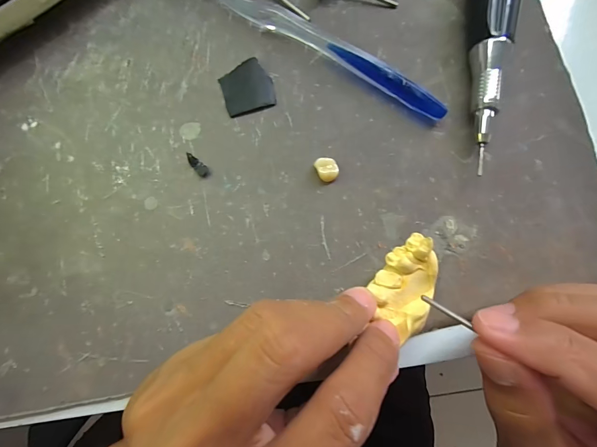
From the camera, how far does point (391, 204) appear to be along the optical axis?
0.15 m

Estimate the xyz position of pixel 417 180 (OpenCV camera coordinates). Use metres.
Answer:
(0.062, -0.023, 0.155)

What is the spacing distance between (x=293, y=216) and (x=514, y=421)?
0.12 m

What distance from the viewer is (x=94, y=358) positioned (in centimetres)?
13.7

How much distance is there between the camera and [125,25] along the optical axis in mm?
172

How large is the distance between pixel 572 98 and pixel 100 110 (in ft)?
0.85

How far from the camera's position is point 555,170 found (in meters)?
0.16

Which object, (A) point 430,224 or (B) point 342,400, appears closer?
(B) point 342,400

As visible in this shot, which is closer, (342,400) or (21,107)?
(342,400)

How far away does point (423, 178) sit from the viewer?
0.511 feet

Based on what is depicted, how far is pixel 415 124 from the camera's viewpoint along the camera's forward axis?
161 mm

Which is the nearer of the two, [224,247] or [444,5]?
[224,247]

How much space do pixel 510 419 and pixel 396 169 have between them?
0.11m

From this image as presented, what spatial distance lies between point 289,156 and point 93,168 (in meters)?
0.10

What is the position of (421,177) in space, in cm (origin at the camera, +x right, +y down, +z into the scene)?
(6.5, -2.4, 15.6)

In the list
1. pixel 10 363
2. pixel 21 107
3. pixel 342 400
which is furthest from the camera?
pixel 21 107

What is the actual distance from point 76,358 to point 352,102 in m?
0.19

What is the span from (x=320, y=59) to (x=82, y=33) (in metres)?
0.14

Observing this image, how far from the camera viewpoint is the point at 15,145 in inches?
6.14

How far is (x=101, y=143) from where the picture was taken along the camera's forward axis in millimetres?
157

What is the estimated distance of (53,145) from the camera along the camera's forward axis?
0.514ft

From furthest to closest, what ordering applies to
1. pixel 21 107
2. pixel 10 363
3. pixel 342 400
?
pixel 21 107 > pixel 10 363 > pixel 342 400

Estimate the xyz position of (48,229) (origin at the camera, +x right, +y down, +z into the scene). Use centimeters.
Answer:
(-12.5, 0.3, 14.7)
